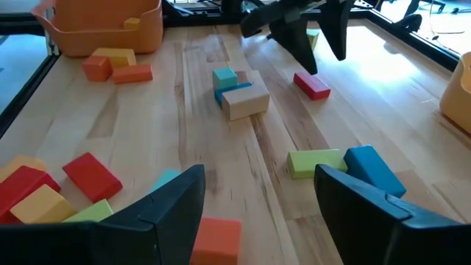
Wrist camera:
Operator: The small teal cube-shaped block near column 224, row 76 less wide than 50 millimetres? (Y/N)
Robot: Y
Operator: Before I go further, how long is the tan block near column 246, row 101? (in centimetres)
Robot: 6.5
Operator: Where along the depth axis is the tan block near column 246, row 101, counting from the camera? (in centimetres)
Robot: 31.9
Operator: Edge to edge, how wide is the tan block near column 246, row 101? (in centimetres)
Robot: 3.7
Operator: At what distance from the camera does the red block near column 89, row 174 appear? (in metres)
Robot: 0.244
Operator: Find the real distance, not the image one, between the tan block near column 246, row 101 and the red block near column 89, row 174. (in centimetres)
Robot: 19.7
